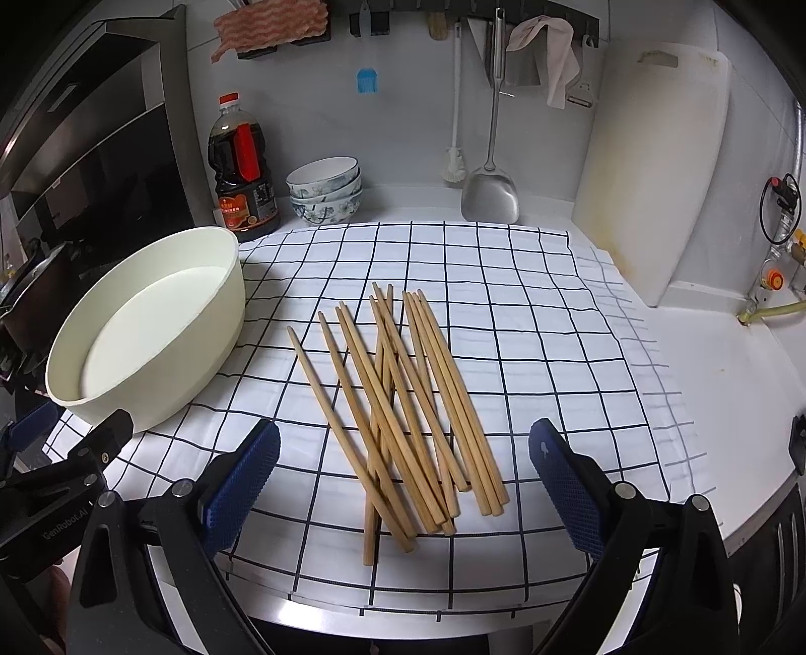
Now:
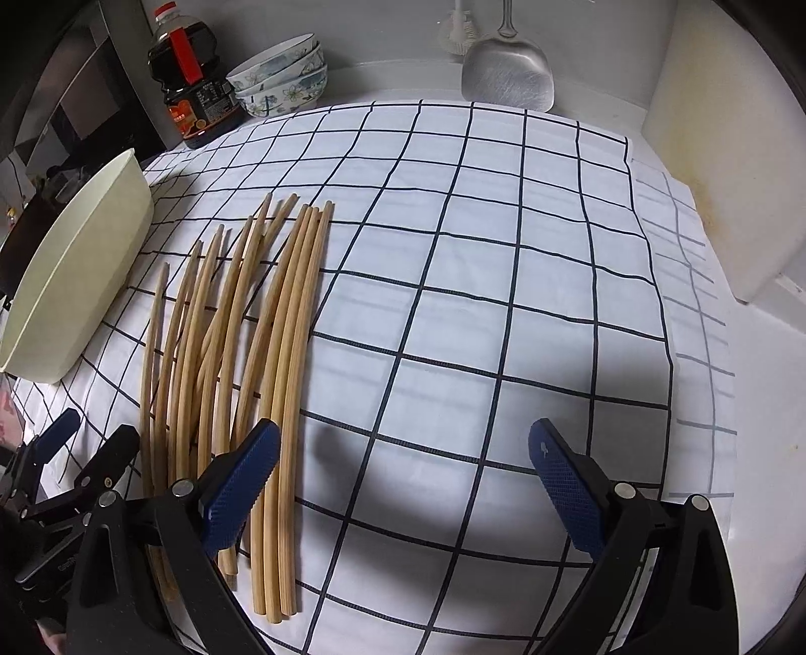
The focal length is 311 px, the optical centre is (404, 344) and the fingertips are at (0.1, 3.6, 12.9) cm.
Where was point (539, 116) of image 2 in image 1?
[516, 228]
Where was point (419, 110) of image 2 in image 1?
[444, 228]
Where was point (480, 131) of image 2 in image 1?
[485, 242]
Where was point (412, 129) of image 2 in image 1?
[444, 242]
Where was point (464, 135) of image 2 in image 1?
[477, 246]
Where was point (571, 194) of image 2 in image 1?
[544, 274]
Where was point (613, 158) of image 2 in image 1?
[561, 247]
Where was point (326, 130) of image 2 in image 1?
[384, 241]
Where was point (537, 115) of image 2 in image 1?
[515, 227]
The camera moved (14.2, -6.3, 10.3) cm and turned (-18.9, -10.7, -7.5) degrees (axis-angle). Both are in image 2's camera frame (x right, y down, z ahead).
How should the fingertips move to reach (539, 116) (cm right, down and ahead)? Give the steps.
In image 1: (516, 228)
Lens distortion: too large to triangulate
Depth by eye: about 19.2 cm
Right of the camera: about 11.5 cm
Down from the camera: about -19.3 cm
From the fingertips = (right, down, depth) - fingertips = (11.5, -19.3, 19.2) - (0.1, 3.6, 12.9) = (11.4, -22.9, 6.3) cm
Would the fingertips close on that exact spot? no
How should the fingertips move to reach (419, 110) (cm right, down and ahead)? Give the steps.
In image 1: (444, 228)
Lens distortion: significant, but it mostly cancels in the depth
Without the rotation = (444, 228) rotated by (18.9, 10.7, 7.5) degrees = (549, 91)
Shift in x = 549 - 419 = 130 px
Pixels from centre = 549 - 404 = 145 px
Depth = (focal length * move right - pixels from centre * move ahead) / shift = (311 * 14.2 - 145 * 10.3) / 130 = (4416.2 - 1493.5) / 130 = 2922.7 / 130 = 22.5 cm
Right of the camera: about 1.3 cm
Down from the camera: about -21.5 cm
From the fingertips = (right, down, depth) - fingertips = (1.3, -21.5, 22.5) - (0.1, 3.6, 12.9) = (1.2, -25.1, 9.6) cm
Would the fingertips close on that exact spot? no
